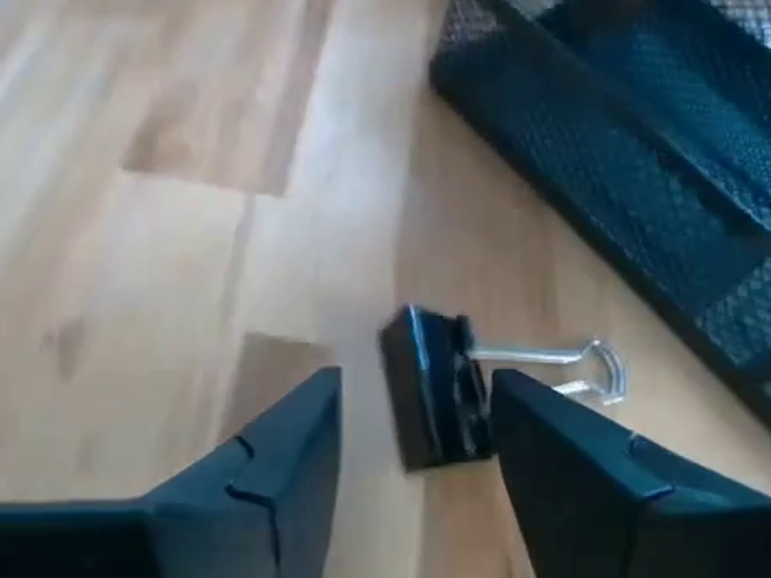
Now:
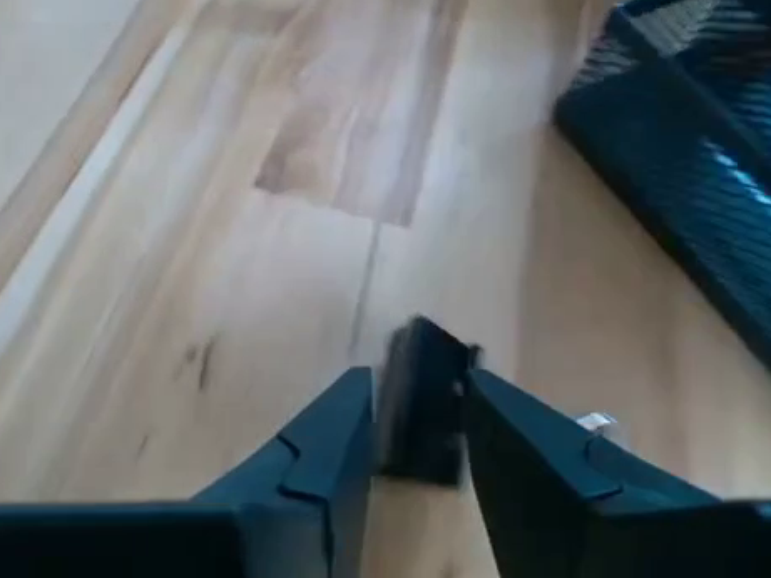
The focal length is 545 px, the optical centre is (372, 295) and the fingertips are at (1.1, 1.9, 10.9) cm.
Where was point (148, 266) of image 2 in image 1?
[5, 255]
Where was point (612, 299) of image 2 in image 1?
[492, 248]
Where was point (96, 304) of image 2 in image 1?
out of view
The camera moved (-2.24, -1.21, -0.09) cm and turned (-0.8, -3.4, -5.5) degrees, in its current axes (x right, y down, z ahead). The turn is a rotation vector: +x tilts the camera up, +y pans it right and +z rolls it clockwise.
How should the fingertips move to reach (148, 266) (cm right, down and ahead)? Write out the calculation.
Same point in image 1: (5, 255)
Lens distortion: small
Without the rotation = (5, 255) rotated by (0.8, 3.4, 5.5) degrees = (55, 217)
Parallax in x = 55 - 148 = -93 px
Pixels from centre = 55 - 372 = -317 px
Depth = (focal length × move right - pixels from centre × move ahead) / parallax = (545 × (-2.24) - (-317) × (-0.09)) / (-93) = (-1220.8 - 28.53) / (-93) = -1249.33 / (-93) = 13.4 cm
Right of the camera = (x - centre x) × depth / focal length = (148 - 372) × 13.4 / 545 = -5.5 cm
Down from the camera = (y - centre y) × depth / focal length = (266 - 295) × 13.4 / 545 = -0.7 cm
From the fingertips = (right, down, depth) - fingertips = (-5.5, -0.7, 13.4) - (1.1, 1.9, 10.9) = (-6.6, -2.6, 2.5) cm
Between the fingers? no
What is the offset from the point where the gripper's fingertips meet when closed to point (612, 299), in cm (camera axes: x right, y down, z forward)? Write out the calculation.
Same point in image 1: (492, 248)
Lens distortion: small
Without the rotation = (492, 248) rotated by (0.8, 3.4, 5.5) degrees = (531, 253)
Parallax in x = 531 - 612 = -81 px
Pixels from centre = 531 - 372 = 159 px
Depth = (focal length × move right - pixels from centre × move ahead) / parallax = (545 × (-2.24) - 159 × (-0.09)) / (-81) = (-1220.8 - (-14.31)) / (-81) = -1206.49 / (-81) = 14.9 cm
Right of the camera = (x - centre x) × depth / focal length = (612 - 372) × 14.9 / 545 = 6.6 cm
Down from the camera = (y - centre y) × depth / focal length = (299 - 295) × 14.9 / 545 = 0.1 cm
From the fingertips = (right, down, depth) - fingertips = (6.6, 0.1, 14.9) - (1.1, 1.9, 10.9) = (5.5, -1.8, 4.0) cm
Between the fingers? no
